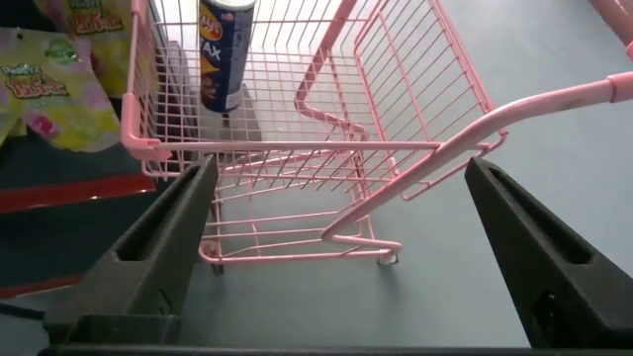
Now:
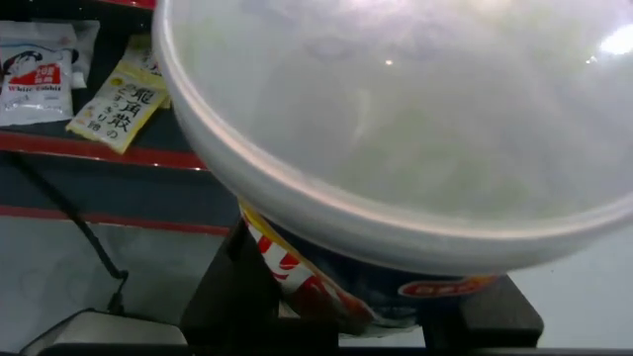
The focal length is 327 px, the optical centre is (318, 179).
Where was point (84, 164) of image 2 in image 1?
out of view
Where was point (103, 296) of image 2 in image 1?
out of view
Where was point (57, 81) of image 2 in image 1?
out of view
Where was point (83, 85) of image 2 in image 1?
out of view
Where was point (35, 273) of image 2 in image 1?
out of view
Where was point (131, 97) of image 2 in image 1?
out of view
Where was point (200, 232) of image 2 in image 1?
hidden
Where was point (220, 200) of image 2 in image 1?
hidden
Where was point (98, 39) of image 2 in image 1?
out of view
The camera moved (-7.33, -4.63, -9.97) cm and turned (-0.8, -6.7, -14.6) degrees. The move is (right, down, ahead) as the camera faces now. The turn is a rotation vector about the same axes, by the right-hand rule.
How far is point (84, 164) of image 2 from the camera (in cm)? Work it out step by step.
Same point in image 1: out of view, so can't triangulate
Depth by eye ≈ 102.1 cm
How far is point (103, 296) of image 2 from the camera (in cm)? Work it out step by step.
Same point in image 1: out of view, so can't triangulate
Depth by eye ≈ 99.8 cm
